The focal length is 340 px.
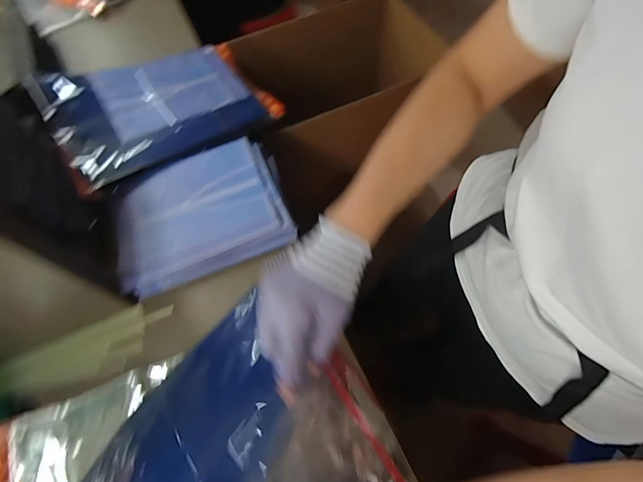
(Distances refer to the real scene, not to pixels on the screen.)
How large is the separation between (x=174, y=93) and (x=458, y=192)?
636mm

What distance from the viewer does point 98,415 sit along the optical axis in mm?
502

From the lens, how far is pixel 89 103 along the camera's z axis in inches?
27.34

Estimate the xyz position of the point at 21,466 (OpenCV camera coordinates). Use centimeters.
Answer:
(-41.2, 31.0, 46.6)

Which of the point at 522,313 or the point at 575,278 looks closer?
the point at 575,278

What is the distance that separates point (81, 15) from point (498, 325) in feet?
4.403

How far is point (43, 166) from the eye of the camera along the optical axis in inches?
24.65

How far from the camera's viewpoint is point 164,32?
3.878 feet

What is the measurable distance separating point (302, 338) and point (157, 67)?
783 mm

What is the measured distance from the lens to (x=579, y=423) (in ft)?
1.232

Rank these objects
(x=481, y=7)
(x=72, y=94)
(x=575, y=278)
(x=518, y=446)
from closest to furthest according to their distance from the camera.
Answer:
(x=575, y=278) → (x=72, y=94) → (x=518, y=446) → (x=481, y=7)

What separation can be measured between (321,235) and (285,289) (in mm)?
59

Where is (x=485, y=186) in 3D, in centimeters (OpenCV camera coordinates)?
(20.4, -6.8, 42.1)

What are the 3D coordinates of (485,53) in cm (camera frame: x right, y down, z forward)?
(14.7, -16.9, 30.4)

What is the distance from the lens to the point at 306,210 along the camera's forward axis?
1.169 m

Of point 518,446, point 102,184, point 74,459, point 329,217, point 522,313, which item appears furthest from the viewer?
point 518,446

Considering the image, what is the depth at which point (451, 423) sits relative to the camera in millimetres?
1047

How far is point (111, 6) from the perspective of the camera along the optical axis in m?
1.027

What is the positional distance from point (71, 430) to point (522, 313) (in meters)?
0.622

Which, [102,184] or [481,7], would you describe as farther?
[481,7]

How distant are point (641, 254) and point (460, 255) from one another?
0.872 ft

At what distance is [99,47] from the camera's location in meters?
1.104

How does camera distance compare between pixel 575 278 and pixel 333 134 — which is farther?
pixel 333 134
